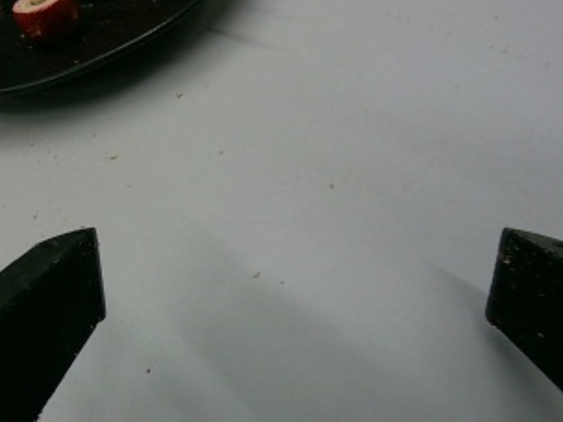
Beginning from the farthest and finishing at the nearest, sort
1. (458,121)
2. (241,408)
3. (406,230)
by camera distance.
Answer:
(458,121) → (406,230) → (241,408)

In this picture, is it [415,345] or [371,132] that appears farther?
[371,132]

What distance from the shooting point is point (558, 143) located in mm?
130

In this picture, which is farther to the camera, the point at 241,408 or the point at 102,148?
the point at 102,148

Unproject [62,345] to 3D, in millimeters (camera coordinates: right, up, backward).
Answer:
(-40, -24, -70)

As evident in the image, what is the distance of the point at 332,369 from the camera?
10.1 centimetres

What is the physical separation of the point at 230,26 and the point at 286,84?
0.055 meters

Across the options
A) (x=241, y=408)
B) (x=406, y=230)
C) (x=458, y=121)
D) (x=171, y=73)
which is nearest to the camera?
(x=241, y=408)

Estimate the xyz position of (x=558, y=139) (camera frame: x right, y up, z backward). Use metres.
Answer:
(0.086, 0.022, -0.131)

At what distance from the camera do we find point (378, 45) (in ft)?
0.558

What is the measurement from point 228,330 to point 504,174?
0.310ft

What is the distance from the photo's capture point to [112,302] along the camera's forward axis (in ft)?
0.394

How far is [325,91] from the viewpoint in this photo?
159mm

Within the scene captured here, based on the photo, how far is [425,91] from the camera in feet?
0.496

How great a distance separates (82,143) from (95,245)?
0.099 meters

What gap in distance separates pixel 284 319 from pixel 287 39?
128 mm

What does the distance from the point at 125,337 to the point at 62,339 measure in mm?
46

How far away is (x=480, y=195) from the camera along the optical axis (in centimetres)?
12.4

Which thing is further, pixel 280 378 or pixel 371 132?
pixel 371 132

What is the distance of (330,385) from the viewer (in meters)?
0.099

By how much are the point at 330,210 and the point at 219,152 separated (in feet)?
0.160

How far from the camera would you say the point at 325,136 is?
14.6 cm

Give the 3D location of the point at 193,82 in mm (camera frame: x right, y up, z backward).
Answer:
(-39, 57, -175)
